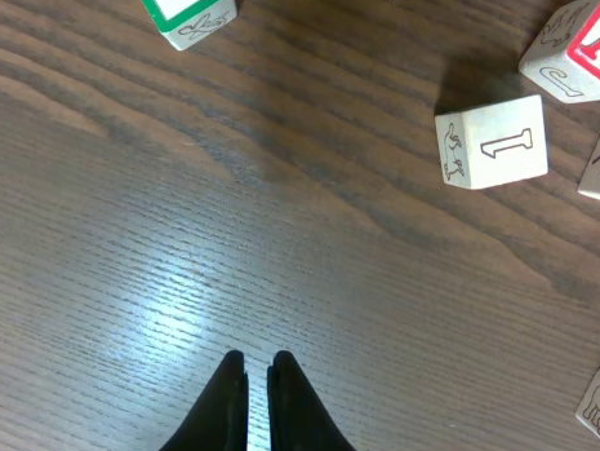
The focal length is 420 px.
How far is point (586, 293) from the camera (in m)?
0.20
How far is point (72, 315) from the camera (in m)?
0.21
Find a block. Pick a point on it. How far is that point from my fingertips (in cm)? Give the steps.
Where the fingertips would meet: pixel (250, 374), depth ≈ 9.5 cm
Block: pixel (490, 136), depth ≈ 15.5 cm
Ahead = object depth − fingertip depth = 15.5 − 9.5 = 6.0 cm
Right of the fingertips ≈ 8.9 cm
Down from the fingertips ≈ -6.7 cm
Total distance = √(ahead² + right² + down²) = √(6.0² + 8.9² + (-6.7)²) = 12.7 cm
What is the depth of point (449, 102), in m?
0.18
